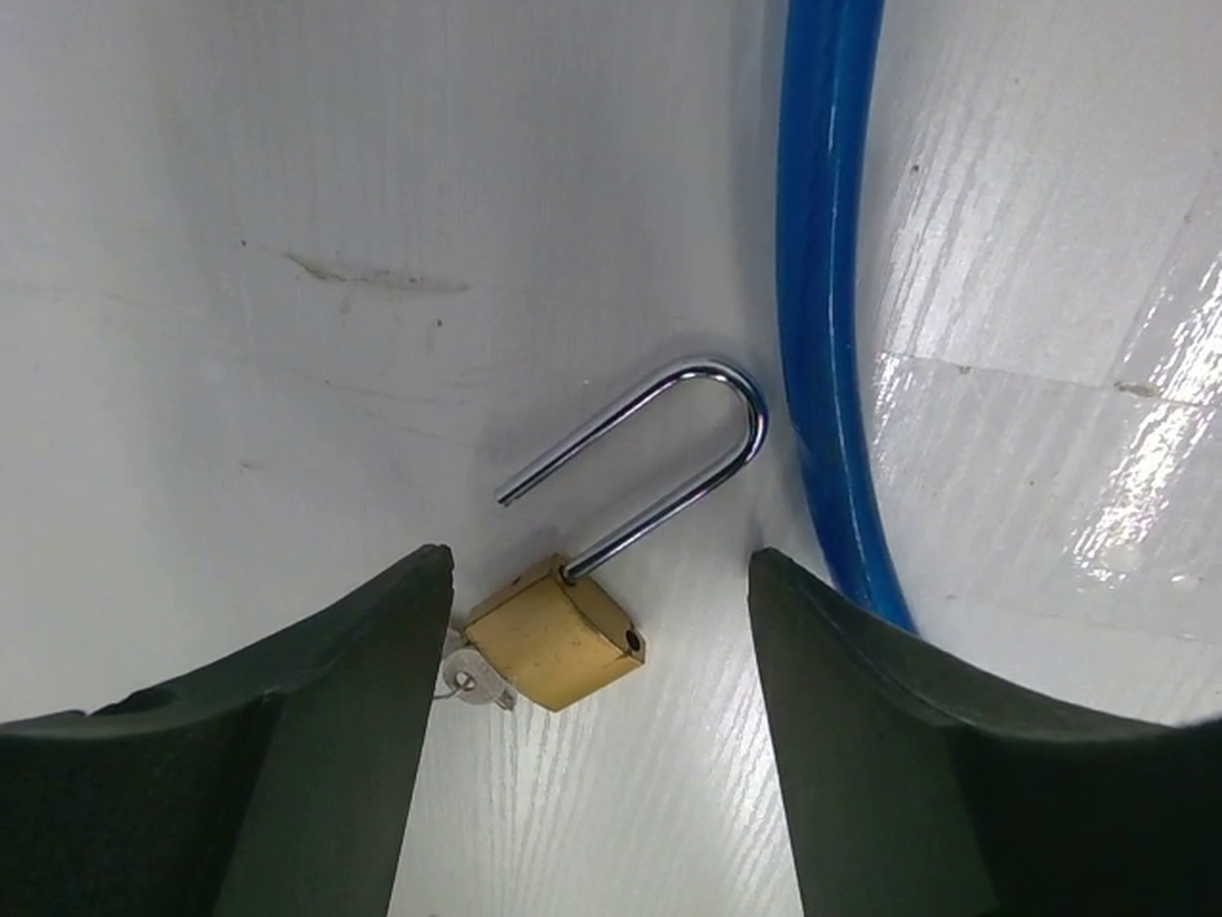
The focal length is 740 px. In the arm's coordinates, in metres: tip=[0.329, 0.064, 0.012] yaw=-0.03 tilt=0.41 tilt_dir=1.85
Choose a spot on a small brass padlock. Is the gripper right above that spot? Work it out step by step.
Small brass padlock: pixel (558, 639)
Spot straight below the gripper: (600, 547)
Gap right in the picture: about -0.007 m
Gap up in the picture: about -0.018 m
Picture right, in the arm's axes = (cos(yaw), sin(yaw)) = (cos(-0.03), sin(-0.03)) = (1.000, -0.030)
Picture up, in the arm's axes = (-sin(yaw), cos(yaw)) = (0.030, 1.000)
Move = gap right * picture right + gap up * picture up = -0.007 * (1.000, -0.030) + (-0.018) * (0.030, 1.000) = (-0.008, -0.018) m
Target = tip + move = (0.329, 0.064) + (-0.008, -0.018) = (0.321, 0.046) m
Length of the move = sqrt((-0.008)^2 + (-0.018)^2) = 0.01970 m
Lined up (within 0.02 m)? 0.01970 < 0.02, so yes
